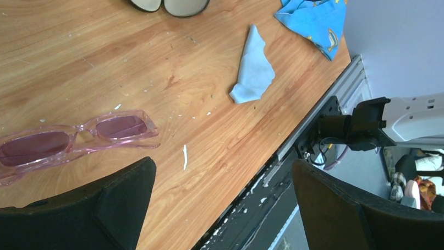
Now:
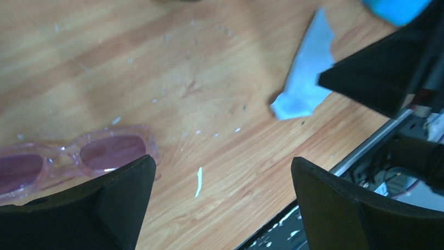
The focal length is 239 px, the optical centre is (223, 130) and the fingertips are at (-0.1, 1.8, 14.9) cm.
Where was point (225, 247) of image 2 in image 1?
[212, 214]
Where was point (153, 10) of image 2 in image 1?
[140, 23]
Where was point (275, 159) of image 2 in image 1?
[239, 137]
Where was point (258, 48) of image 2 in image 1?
[215, 52]
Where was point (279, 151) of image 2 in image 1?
[241, 130]
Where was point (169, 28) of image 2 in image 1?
[152, 36]
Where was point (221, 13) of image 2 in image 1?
[187, 26]
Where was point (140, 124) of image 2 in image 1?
[136, 109]
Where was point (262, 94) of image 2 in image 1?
[223, 85]
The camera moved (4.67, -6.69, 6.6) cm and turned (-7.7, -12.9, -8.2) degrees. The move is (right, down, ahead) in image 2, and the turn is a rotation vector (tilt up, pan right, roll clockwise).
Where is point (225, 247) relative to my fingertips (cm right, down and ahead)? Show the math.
Same point in image 1: (212, 214)
Lens distortion: small
Corrected for the turn = (212, 214) rotated by (7.7, 12.9, 8.2) degrees = (256, 181)
Parallax in y = 181 - 247 = -66 px
Pixels from centre = 181 - 130 = 51 px
Depth = (focal length * move down - pixels from centre * move ahead) / parallax = (239 * (-6.69) - 51 * 6.6) / (-66) = (-1598.91 - 336.6) / (-66) = -1935.51 / (-66) = 29.3 cm
Right of the camera ≈ 0.3 cm
Down from the camera ≈ 14.6 cm
Offset = (right, down, depth) - fingertips = (0.3, 14.6, 29.3) - (-0.1, 1.8, 14.9) = (0.4, 12.8, 14.4) cm
Between the fingers? no
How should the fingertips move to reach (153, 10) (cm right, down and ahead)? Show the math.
Same point in image 1: (140, 23)
Lens distortion: small
Corrected for the turn = (140, 23) rotated by (7.7, 12.9, 8.2) degrees = (211, -20)
Parallax in x = 211 - 153 = 58 px
Pixels from centre = 211 - 223 = -12 px
Depth = (focal length * move right - pixels from centre * move ahead) / parallax = (239 * 4.67 - (-12) * 6.6) / 58 = (1116.13 - (-79.2)) / 58 = 1195.33 / 58 = 20.6 cm
Right of the camera = (x - centre x) * depth / focal length = (153 - 223) * 20.6 / 239 = -6.0 cm
Down from the camera = (y - centre y) * depth / focal length = (10 - 130) * 20.6 / 239 = -10.3 cm
Offset = (right, down, depth) - fingertips = (-6.0, -10.3, 20.6) - (-0.1, 1.8, 14.9) = (-5.9, -12.1, 5.7) cm
Between the fingers? no
